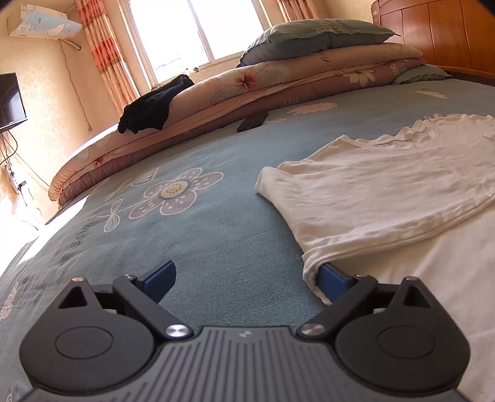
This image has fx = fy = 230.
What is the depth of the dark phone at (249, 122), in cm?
69.7
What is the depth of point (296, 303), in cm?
13.6
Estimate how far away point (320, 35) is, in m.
0.649
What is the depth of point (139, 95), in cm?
206.6
